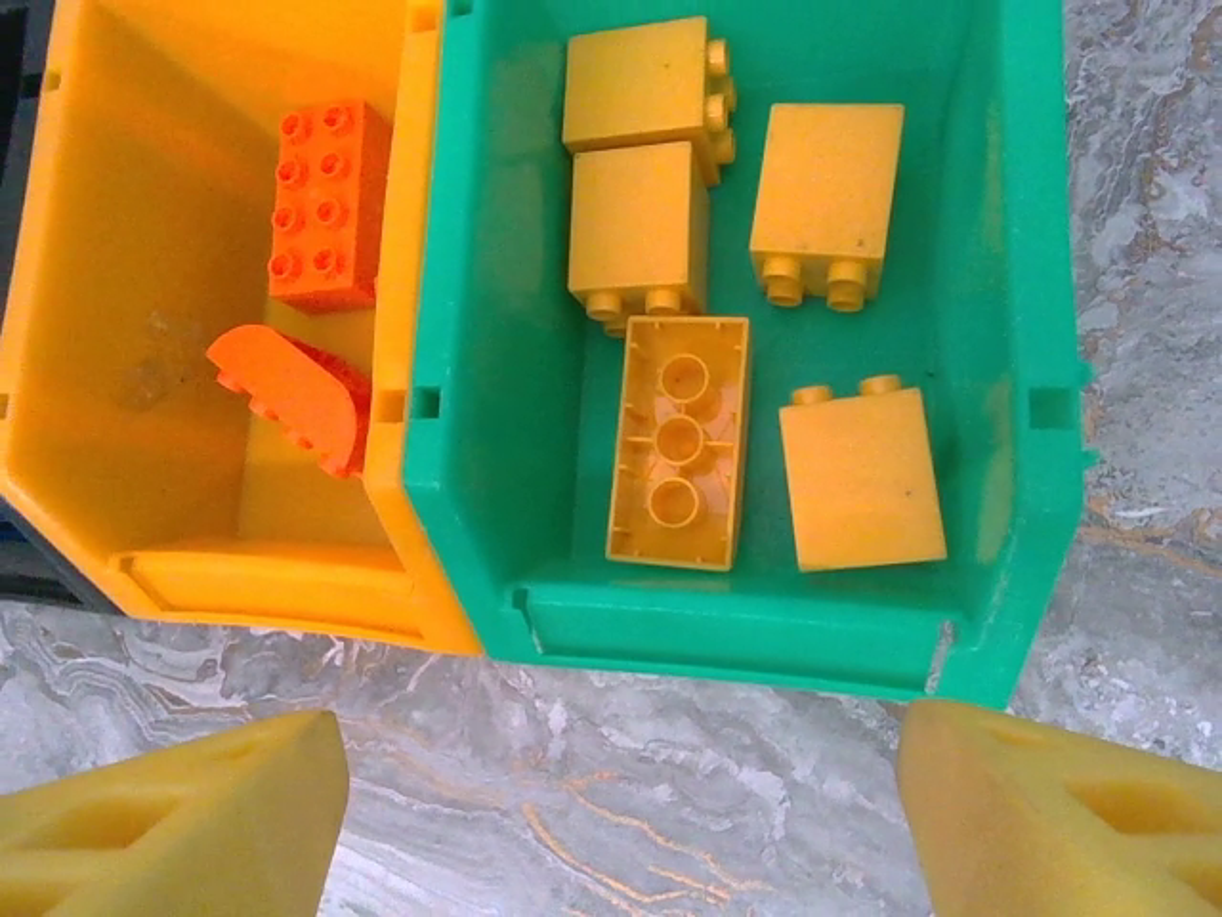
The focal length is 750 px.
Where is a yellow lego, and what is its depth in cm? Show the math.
Pixel: (676, 491)
Edge pixels: (670, 564), (693, 318)
Apparent size = sqrt((693 - 670)**2 + (564 - 318)**2) = 247 px
Physical size ~ 6.3 cm
Depth = focal length * physical size / apparent size = 750 * 6.3 / 247 = 19.1 cm
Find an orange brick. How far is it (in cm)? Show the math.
Pixel: (333, 163)
Edge pixels: (319, 311), (338, 104)
Apparent size = sqrt((338 - 319)**2 + (311 - 104)**2) = 208 px
Physical size ~ 6.6 cm
Depth = focal length * physical size / apparent size = 750 * 6.6 / 208 = 23.8 cm
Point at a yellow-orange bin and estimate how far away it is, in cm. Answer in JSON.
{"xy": [180, 501], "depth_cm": 22.9}
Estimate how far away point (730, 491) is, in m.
0.18
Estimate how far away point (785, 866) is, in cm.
19.3
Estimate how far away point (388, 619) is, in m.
0.19
